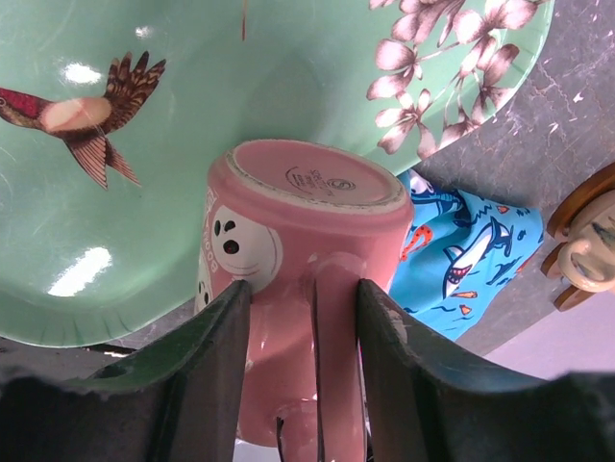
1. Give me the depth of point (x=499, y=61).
22.3 cm.
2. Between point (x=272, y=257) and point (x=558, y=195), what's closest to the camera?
Point (x=272, y=257).
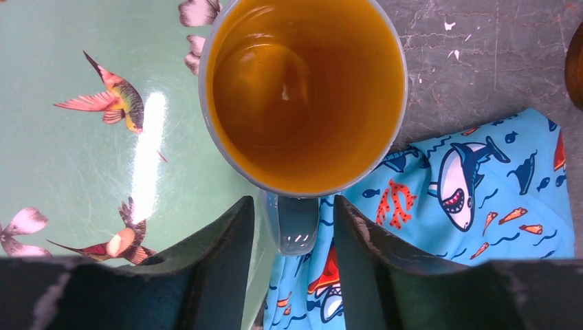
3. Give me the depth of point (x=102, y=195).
20.6 cm.
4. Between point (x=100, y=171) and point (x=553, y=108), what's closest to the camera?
Point (x=100, y=171).
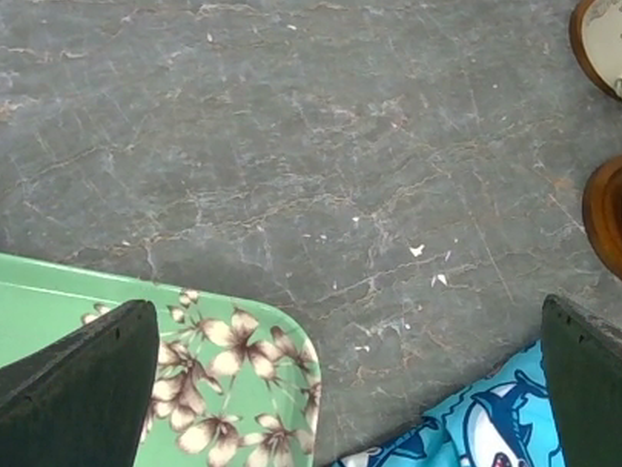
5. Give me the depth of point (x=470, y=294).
43.9 cm.
